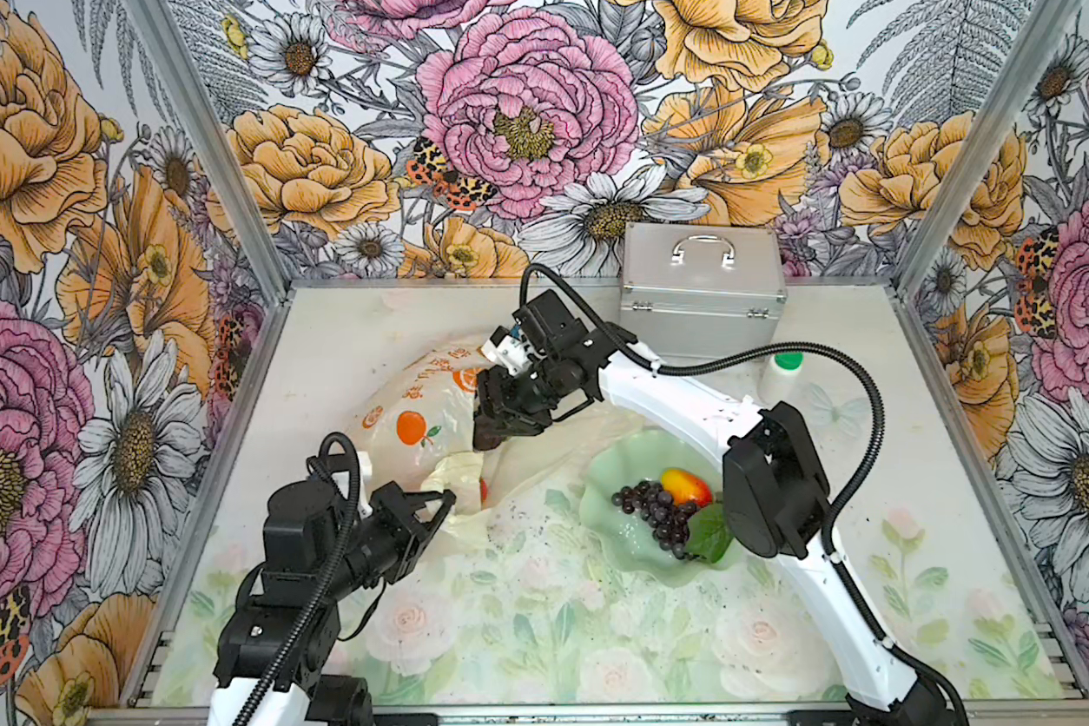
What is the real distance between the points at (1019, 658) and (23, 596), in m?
1.142
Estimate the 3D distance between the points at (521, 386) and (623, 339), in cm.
16.9
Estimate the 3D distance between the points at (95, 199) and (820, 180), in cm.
105.7
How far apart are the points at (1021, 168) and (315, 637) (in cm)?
110.9
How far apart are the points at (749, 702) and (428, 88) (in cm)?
94.6
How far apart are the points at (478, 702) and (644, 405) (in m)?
0.420
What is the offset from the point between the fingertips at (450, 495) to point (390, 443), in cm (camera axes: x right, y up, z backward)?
-8.5, 5.2, -5.7
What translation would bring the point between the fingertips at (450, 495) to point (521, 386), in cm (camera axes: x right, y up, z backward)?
7.8, 12.3, -7.4
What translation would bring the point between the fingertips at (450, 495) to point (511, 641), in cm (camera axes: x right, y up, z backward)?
6.6, -19.9, -6.2
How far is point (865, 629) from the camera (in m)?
0.640
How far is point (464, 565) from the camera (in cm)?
89.1
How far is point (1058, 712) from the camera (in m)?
0.791
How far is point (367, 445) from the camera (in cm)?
82.7
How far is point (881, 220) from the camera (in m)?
1.194
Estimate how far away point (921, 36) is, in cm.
94.0
